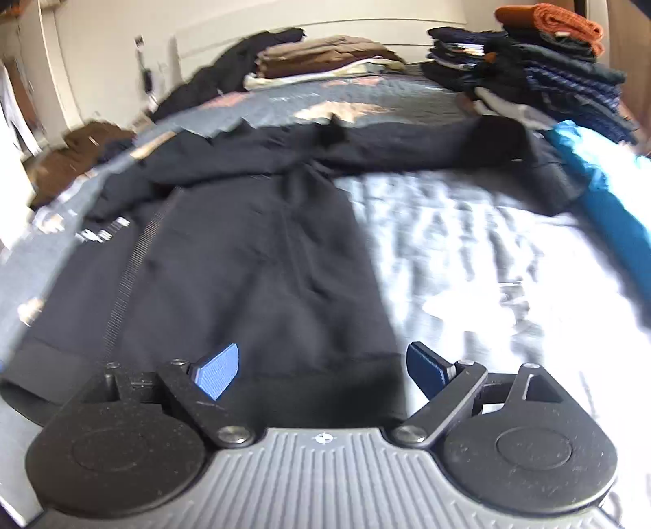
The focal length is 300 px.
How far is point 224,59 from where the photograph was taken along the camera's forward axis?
1059mm

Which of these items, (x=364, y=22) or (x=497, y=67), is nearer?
(x=497, y=67)

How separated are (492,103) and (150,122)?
5.685 feet

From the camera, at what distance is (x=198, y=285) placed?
247 mm

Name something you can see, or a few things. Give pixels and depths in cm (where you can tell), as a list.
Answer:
- bed (434,230): 28.3 cm
- blue garment (601,187)
- headboard (325,22): 118.8 cm

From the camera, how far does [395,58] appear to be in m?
1.156

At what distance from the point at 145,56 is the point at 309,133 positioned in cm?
190.6

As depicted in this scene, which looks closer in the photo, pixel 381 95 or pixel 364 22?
pixel 381 95

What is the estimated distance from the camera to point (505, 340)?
18.6 cm

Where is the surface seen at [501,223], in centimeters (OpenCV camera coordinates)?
(18.5, -5.4, 27.2)

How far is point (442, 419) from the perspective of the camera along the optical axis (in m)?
0.063

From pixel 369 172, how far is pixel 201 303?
274 millimetres

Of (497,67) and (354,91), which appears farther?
(354,91)

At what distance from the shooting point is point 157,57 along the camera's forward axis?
1354 millimetres

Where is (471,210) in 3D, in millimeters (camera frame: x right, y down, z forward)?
(160, -69, 295)

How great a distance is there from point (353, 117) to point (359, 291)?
527 millimetres

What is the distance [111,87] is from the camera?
145.0 cm

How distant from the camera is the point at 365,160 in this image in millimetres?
362
